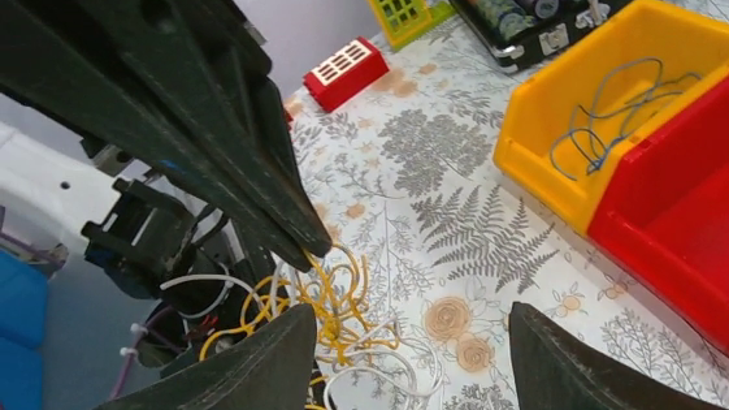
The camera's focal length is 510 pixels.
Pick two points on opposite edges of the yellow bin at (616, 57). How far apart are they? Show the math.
Actual span ≈ 18.4 cm
Edge pixels: (525, 187), (692, 12)
Apparent span = √((692 − 525)² + (187 − 12)²) = 242 px
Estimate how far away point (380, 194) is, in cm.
53.3
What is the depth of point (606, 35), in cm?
42.1
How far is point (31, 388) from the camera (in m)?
0.554
